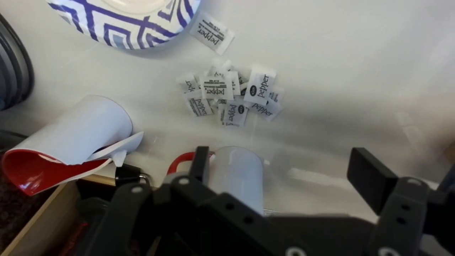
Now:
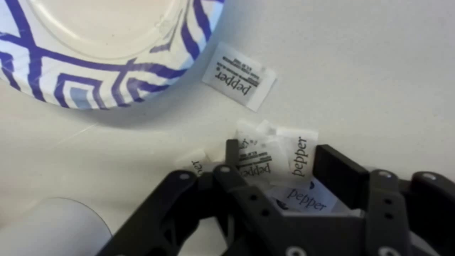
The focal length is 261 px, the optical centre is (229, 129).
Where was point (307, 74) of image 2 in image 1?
[252, 36]
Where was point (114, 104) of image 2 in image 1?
[138, 47]
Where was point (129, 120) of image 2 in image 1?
[143, 51]
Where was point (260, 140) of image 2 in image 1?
[223, 74]
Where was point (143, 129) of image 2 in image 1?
[152, 58]
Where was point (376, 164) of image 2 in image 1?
[288, 93]
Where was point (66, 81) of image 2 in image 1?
[109, 30]
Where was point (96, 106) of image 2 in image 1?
[128, 47]
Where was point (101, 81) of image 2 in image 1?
[130, 32]
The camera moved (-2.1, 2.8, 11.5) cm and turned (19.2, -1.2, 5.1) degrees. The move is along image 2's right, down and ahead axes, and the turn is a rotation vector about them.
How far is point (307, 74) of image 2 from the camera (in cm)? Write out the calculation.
In image 1: (252, 36)
Lens distortion: small
Corrected for the turn = (252, 36) rotated by (-19.2, 1.2, -5.1) degrees = (252, 125)
Disparity in x = 252 - 307 = -55 px
Pixels from centre = 252 - 229 = 23 px
Depth = (focal length · move right - pixels from centre · move ahead) / disparity = (261 · (-2.1) - 23 · 11.5) / (-55) = (-548.1 - 264.5) / (-55) = -812.6 / (-55) = 14.8 cm
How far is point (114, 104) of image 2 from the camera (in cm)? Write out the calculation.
In image 1: (138, 47)
Lens distortion: small
Corrected for the turn = (138, 47) rotated by (-19.2, 1.2, -5.1) degrees = (145, 145)
Disparity in y = 145 - 104 = 41 px
Pixels from centre = 145 - 129 = 16 px
Depth = (focal length · move down - pixels from centre · move ahead) / disparity = (261 · 2.8 - 16 · 11.5) / 41 = (730.8 - 184) / 41 = 546.8 / 41 = 13.3 cm
